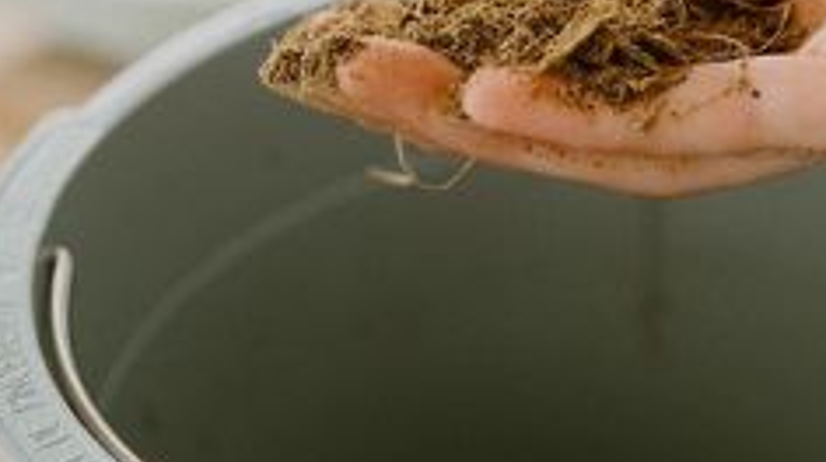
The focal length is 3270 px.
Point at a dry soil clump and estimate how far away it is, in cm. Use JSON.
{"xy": [568, 15], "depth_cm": 54.0}
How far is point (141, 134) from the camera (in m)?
0.558
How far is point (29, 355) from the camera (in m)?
0.502
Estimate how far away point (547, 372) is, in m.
0.651
